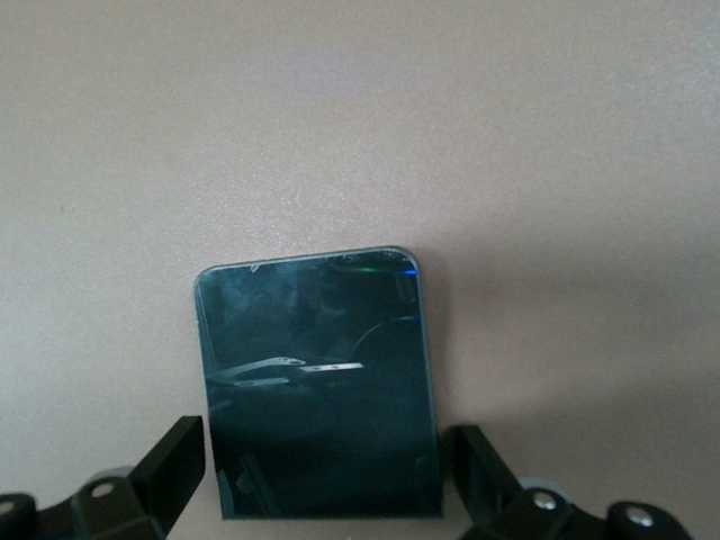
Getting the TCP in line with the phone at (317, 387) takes 0 cm left and 3 cm up.
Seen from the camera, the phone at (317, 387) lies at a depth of 13 cm.
